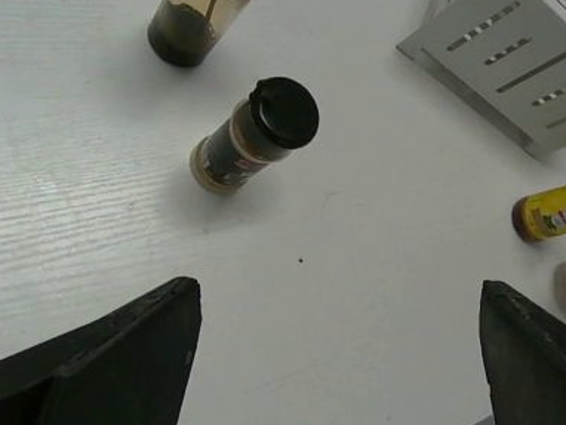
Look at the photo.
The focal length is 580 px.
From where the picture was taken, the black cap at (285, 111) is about 31.2 cm away.
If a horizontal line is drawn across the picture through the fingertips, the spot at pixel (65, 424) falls below it.
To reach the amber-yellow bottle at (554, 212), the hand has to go right.
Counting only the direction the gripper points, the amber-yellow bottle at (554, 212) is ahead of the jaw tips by 25.3 cm.
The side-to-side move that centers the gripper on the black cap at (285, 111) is 3.5 cm left.
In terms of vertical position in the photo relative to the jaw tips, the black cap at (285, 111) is further up.
